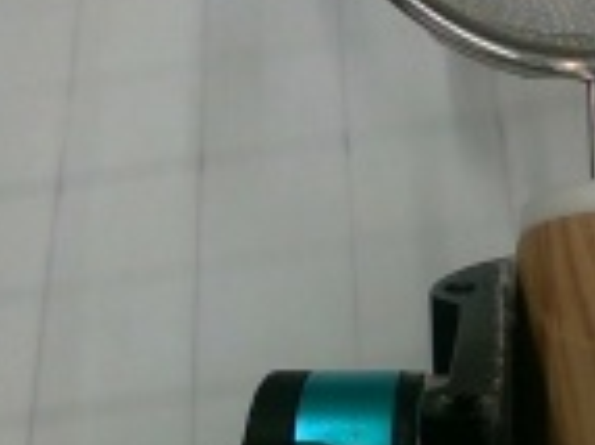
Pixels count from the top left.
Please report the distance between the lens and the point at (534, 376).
The point at (534, 376) sits about 80 millimeters away.
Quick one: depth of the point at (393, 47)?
About 155 millimeters.
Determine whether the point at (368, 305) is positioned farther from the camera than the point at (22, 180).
no
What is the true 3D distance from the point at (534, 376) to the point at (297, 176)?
Somewhere around 74 millimeters.
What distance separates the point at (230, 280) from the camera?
That's 141 millimeters.
